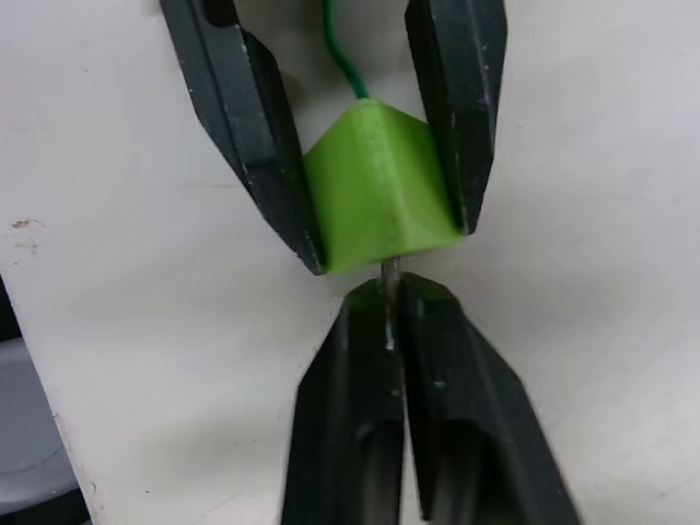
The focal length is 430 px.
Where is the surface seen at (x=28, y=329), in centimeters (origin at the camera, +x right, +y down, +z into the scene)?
(-7.8, 1.7, 10.3)

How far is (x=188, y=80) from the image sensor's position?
7.7cm

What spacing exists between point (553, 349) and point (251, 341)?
73 millimetres

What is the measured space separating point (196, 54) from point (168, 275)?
53mm

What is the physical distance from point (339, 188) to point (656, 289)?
0.08 meters

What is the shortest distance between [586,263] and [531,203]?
19 mm

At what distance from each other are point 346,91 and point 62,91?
0.07 m

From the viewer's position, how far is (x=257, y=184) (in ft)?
0.26

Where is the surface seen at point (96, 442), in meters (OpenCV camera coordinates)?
(-0.062, 0.045, 0.103)

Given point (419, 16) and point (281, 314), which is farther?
point (281, 314)

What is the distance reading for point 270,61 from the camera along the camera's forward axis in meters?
0.09

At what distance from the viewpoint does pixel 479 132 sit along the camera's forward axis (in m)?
0.08

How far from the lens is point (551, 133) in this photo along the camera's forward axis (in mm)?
98

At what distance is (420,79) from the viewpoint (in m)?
0.09

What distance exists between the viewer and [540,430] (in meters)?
0.06

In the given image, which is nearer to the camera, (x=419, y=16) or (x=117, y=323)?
(x=419, y=16)

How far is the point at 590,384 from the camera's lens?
0.328 feet

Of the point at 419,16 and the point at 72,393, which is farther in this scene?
the point at 72,393

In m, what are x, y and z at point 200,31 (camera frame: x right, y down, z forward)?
(-0.026, -0.039, 0.073)

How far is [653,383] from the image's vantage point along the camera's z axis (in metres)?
0.10
